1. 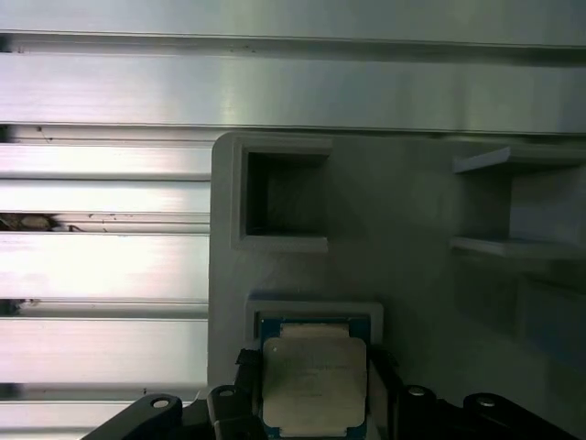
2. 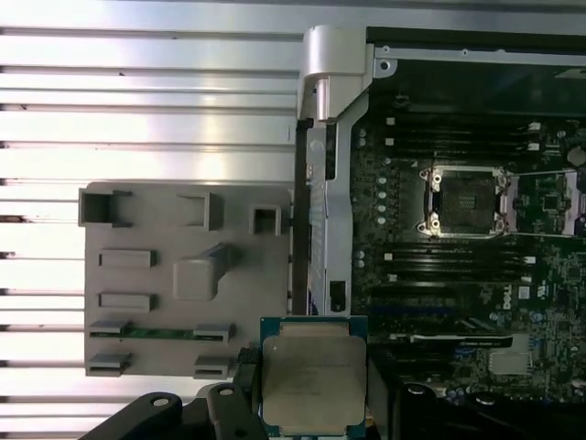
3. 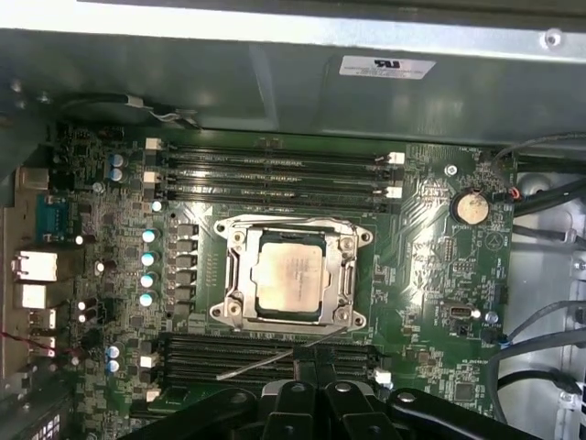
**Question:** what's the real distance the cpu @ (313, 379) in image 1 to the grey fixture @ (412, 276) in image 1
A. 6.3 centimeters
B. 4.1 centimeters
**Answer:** A.

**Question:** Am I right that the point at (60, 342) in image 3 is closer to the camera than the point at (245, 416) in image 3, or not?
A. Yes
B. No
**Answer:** B.

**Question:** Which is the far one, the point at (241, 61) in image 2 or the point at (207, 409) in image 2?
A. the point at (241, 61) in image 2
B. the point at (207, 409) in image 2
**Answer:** A.

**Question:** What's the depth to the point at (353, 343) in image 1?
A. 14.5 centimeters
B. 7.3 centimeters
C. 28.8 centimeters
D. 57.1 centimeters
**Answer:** A.

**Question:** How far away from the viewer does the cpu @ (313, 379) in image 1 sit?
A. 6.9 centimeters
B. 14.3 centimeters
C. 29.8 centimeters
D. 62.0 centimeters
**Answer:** B.

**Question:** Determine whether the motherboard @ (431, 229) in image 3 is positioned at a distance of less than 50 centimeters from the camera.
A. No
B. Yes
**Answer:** B.

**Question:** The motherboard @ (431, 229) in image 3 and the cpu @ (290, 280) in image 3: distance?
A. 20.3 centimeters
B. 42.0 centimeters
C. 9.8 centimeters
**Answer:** C.

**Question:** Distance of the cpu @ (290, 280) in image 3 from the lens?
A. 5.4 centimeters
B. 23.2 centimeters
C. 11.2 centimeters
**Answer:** B.

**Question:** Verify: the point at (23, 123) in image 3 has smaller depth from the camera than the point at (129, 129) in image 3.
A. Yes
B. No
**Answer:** A.

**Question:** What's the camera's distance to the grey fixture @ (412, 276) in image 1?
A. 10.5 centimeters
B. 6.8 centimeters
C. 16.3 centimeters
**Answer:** C.

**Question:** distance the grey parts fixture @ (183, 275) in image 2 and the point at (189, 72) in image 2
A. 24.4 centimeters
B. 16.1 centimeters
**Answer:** A.

